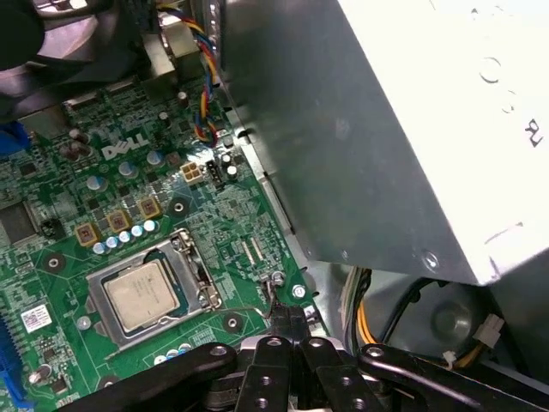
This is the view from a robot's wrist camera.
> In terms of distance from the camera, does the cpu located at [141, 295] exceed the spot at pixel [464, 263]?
Yes
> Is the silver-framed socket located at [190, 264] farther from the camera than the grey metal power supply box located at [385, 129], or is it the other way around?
The silver-framed socket
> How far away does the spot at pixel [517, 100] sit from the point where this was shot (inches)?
3 in
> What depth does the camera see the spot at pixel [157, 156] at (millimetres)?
197 mm
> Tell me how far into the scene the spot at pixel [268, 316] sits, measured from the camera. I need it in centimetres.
20 cm
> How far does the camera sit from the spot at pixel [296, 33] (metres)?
0.10 m
